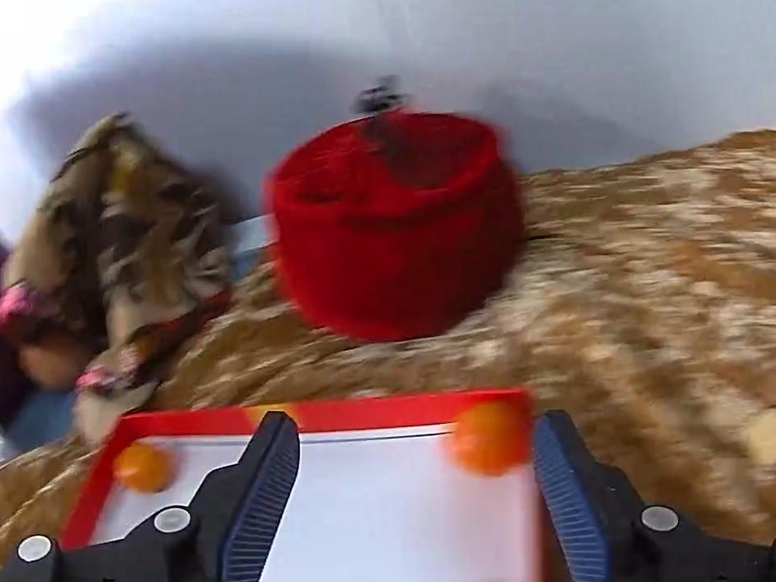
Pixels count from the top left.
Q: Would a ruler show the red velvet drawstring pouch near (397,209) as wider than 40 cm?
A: no
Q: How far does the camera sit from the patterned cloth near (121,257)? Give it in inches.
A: Approximately 12.5 in.
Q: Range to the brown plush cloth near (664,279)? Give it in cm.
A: Its depth is about 27.0 cm.
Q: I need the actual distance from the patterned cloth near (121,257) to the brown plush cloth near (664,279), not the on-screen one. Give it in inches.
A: 14.3 in
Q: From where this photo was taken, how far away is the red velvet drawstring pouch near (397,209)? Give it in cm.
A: Roughly 26.5 cm.
